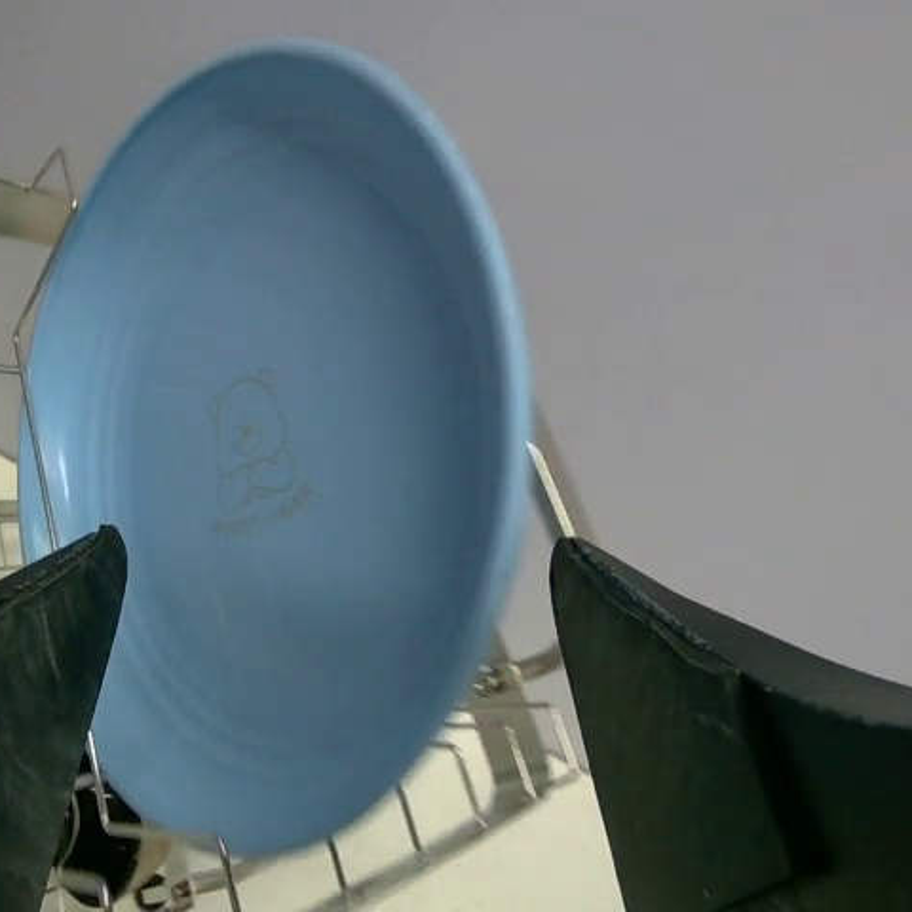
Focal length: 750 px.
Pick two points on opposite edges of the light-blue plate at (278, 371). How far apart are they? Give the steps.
True span ≈ 17.5 cm
Edge pixels: (220, 61), (362, 812)
Span in pixels = √((362 - 220)² + (812 - 61)²) = 764 px
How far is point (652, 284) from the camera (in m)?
0.415
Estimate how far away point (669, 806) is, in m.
0.092
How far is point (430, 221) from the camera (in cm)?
14.8
